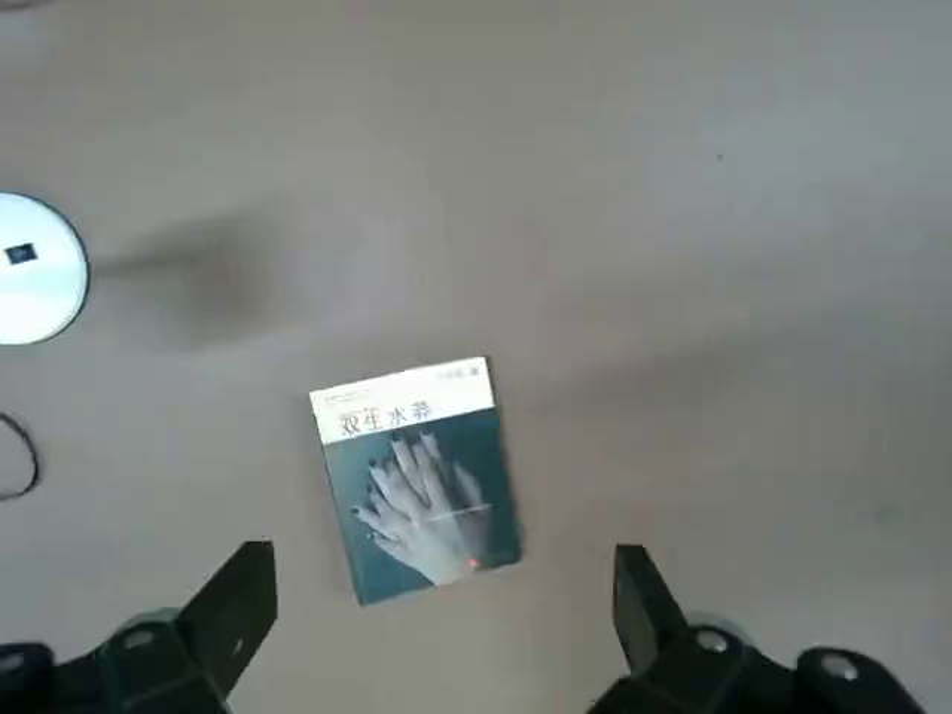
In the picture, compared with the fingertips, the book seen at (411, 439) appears higher.
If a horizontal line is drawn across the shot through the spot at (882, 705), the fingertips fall above it.
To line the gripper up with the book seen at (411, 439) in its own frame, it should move 6.1cm left and 6.8cm down.
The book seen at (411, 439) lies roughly 39.0cm from the fingertips.
